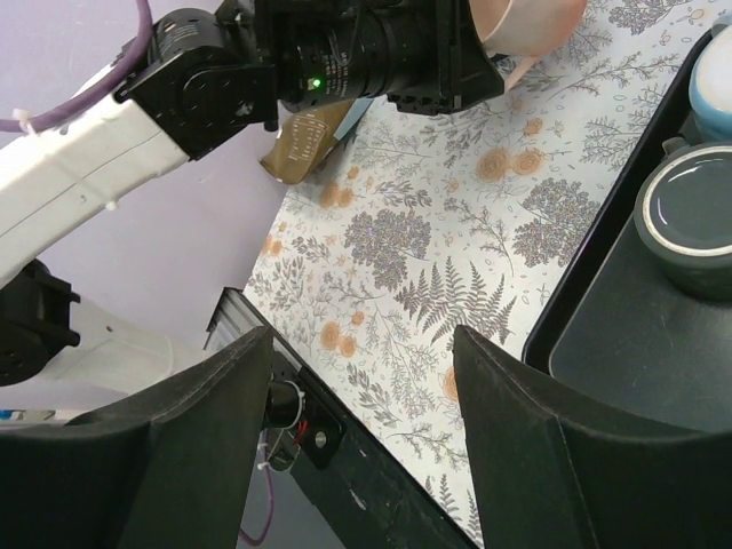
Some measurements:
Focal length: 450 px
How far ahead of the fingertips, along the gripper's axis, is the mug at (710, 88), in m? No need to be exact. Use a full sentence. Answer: Along the tool axis, the mug at (710, 88) sits beyond the tool tip by 0.19 metres.
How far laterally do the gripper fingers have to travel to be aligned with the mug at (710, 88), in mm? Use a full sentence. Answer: The lateral shift required before the jaws line up with the mug at (710, 88) is 218 millimetres to the right.
